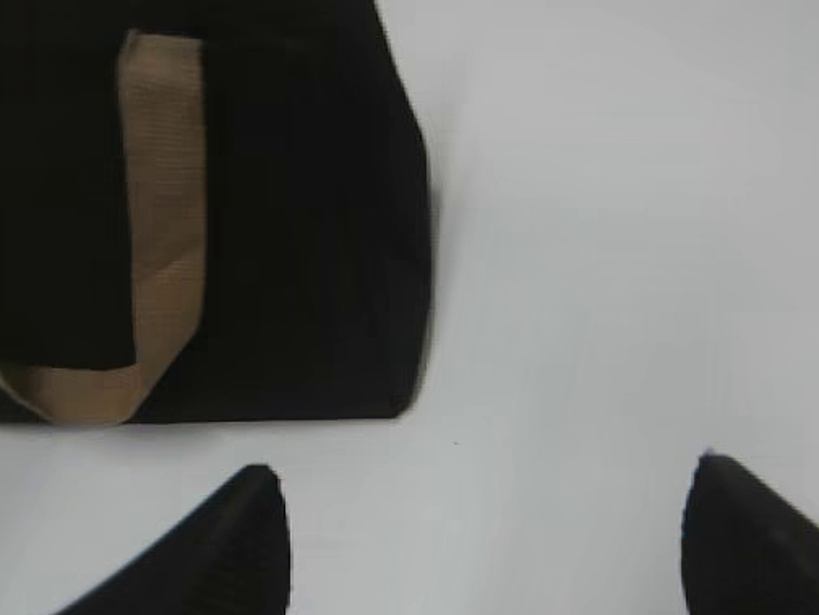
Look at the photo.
Relative to the gripper, the bag at 203,223 is on the left.
Depth-wise, along the approach, the bag at 203,223 lies in front of the fingers by 18.7 cm.
